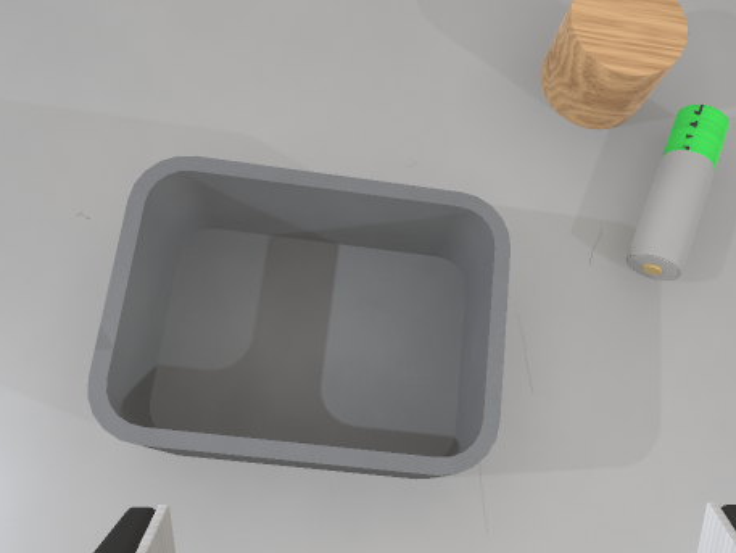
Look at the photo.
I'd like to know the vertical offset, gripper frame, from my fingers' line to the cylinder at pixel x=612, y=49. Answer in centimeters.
up by 7.3 cm
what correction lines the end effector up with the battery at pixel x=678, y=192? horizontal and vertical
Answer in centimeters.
right by 10.0 cm, then up by 2.2 cm
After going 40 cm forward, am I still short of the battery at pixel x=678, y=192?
no
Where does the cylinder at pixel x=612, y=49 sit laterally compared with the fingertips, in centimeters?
right by 7.3 cm
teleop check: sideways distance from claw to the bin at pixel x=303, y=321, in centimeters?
left by 4.1 cm
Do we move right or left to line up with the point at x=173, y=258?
left
